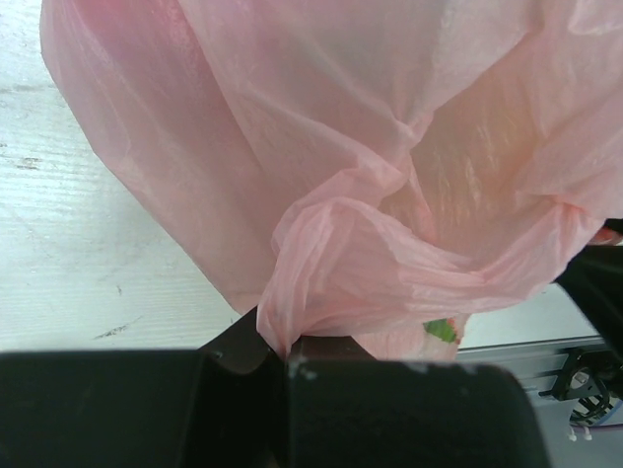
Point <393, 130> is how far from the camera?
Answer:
18.6 centimetres
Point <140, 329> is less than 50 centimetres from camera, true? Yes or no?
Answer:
Yes
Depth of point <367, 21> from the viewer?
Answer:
18.1 centimetres
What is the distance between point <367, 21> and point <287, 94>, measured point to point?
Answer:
5.0 centimetres
